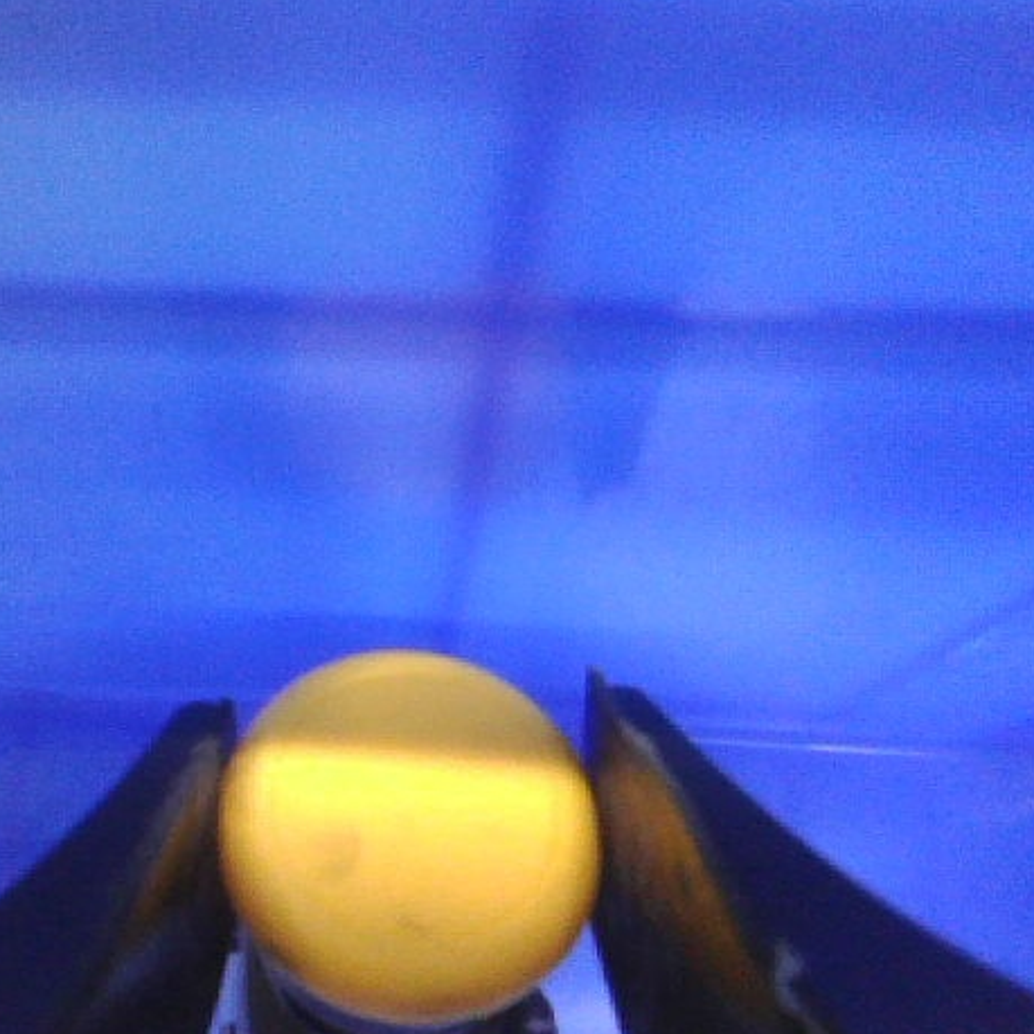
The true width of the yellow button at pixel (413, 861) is 3.1 centimetres.
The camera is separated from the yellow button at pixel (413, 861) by 9.1 centimetres.
